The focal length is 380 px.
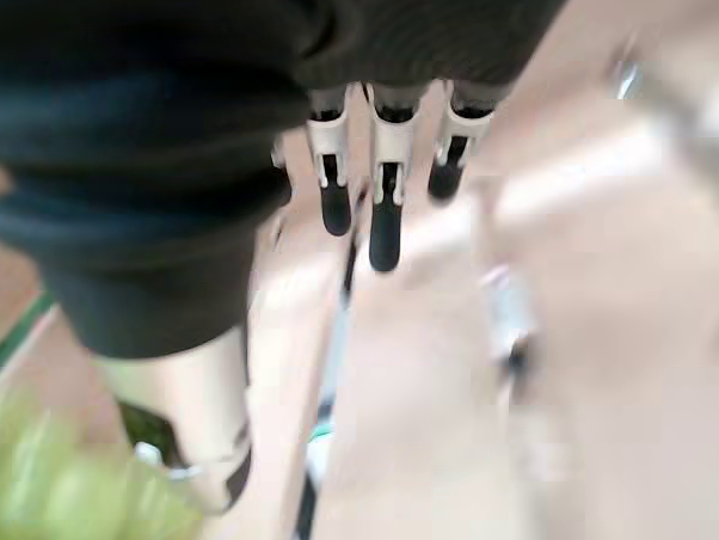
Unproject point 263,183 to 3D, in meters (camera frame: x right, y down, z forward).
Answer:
(-0.018, -0.016, 0.072)

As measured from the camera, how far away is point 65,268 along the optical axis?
7.0 cm

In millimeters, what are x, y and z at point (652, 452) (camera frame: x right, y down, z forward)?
(234, 146, 307)

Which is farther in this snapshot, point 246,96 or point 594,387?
point 594,387

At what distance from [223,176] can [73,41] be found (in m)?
0.027

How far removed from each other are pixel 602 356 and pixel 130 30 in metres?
0.437

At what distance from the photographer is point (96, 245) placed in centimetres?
6.1

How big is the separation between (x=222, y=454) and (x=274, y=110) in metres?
0.111

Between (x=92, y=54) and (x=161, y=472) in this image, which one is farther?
(x=161, y=472)

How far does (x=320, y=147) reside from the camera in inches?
5.71

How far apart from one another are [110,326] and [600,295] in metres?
0.459

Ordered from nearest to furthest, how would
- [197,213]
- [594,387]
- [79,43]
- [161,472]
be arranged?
[79,43]
[197,213]
[161,472]
[594,387]

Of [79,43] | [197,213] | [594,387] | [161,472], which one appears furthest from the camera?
[594,387]

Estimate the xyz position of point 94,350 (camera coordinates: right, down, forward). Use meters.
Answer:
(-0.067, 0.020, 0.091)

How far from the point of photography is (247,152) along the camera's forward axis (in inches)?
2.56

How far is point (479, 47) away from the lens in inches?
2.66

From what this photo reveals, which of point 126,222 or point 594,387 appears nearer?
point 126,222

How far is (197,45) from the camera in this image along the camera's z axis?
0.164 feet

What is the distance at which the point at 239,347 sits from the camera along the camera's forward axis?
112 mm

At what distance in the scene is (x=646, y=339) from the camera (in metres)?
0.369

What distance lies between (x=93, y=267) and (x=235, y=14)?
0.048 m

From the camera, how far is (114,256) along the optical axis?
2.47 inches
